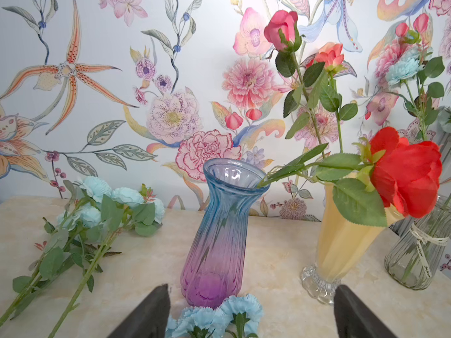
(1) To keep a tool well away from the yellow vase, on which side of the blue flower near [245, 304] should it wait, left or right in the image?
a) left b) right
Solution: a)
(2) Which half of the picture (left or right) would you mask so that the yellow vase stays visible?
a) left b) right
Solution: a)
